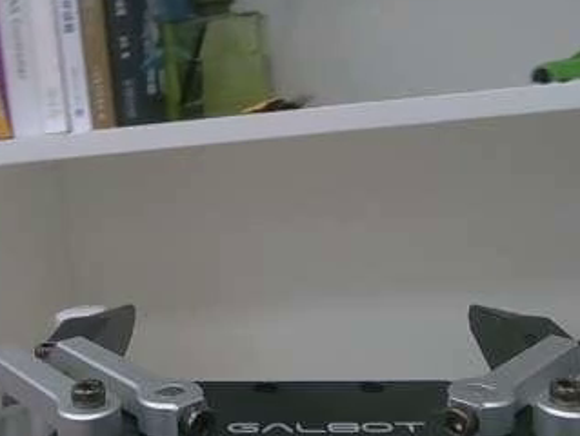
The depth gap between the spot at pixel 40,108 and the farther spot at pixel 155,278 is 20.7 cm.
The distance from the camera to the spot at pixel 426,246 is 74.1 cm.
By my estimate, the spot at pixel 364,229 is 74.5 cm from the camera.
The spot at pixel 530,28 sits 69.5 cm from the camera.
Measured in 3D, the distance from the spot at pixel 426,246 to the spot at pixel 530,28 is 24.0 cm.
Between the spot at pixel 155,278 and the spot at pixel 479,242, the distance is 34.1 cm.
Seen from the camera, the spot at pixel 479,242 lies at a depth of 73.5 cm.
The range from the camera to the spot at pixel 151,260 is 77.3 cm.
